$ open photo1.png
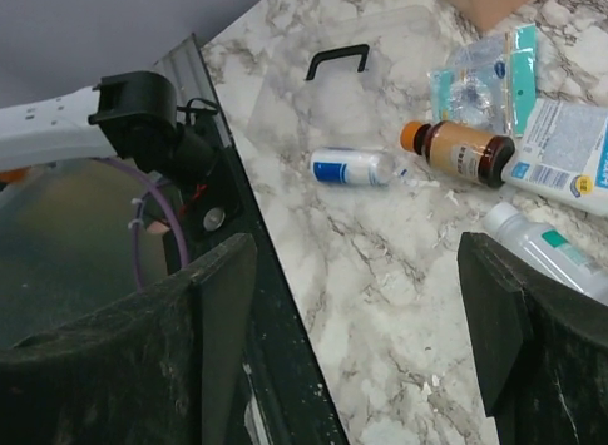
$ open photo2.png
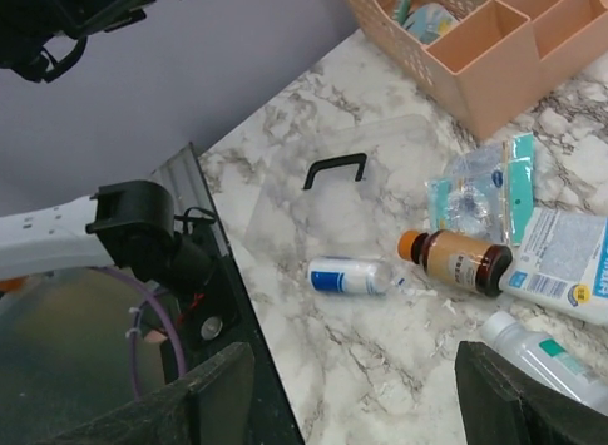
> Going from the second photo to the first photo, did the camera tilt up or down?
Down
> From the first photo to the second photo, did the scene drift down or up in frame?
Down
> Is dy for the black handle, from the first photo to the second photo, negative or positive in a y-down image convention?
Positive
